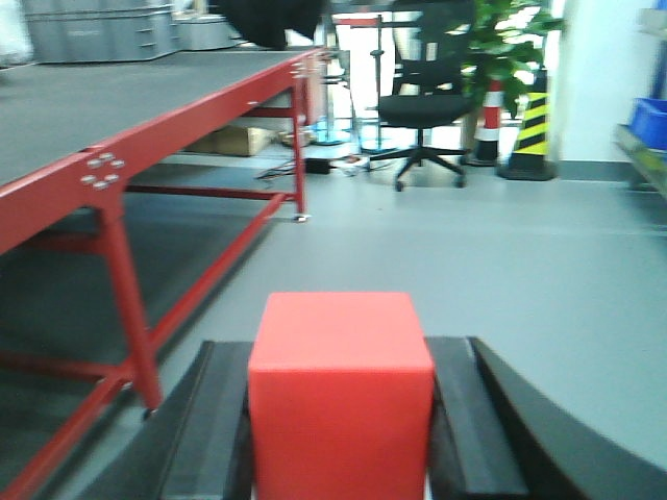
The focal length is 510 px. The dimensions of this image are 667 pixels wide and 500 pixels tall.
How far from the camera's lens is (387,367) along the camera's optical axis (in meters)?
0.091

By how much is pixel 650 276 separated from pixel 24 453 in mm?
2155

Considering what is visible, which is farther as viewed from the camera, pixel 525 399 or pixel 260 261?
pixel 260 261

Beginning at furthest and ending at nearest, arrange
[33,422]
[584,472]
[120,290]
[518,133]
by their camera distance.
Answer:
[518,133], [33,422], [120,290], [584,472]

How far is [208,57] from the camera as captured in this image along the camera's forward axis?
2453 millimetres

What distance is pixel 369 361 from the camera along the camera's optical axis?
0.091 meters

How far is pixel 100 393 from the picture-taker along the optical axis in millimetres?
1372

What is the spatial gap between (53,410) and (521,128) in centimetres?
258.6

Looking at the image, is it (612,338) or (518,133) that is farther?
(518,133)

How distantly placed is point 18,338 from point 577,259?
2.145 metres

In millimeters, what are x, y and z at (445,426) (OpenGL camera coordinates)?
(19, -33, -87)

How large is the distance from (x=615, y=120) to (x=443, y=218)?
1.077 metres

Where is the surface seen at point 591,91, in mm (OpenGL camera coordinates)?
(1334, 733, -2701)

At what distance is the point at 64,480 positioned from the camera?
1306 millimetres

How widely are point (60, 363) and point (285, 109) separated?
4.614 ft

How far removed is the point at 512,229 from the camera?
238.4 cm

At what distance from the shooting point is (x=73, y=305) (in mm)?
2013

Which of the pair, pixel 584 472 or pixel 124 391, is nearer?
pixel 584 472

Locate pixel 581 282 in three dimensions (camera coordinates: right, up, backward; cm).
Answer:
(93.0, -19.2, -195.7)

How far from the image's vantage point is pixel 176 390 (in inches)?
3.80

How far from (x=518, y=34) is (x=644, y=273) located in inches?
70.53

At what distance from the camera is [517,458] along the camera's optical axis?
80 millimetres

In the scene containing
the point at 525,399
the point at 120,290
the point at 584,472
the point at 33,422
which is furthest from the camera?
the point at 33,422
